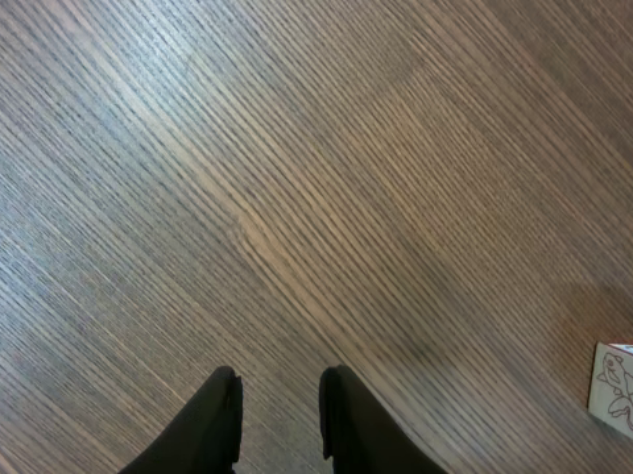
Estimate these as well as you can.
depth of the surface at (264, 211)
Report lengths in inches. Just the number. 6.4
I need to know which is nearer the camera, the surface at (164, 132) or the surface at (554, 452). surface at (164, 132)
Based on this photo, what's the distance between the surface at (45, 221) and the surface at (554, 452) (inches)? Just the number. 8.9
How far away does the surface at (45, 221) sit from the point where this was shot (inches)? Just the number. 6.0
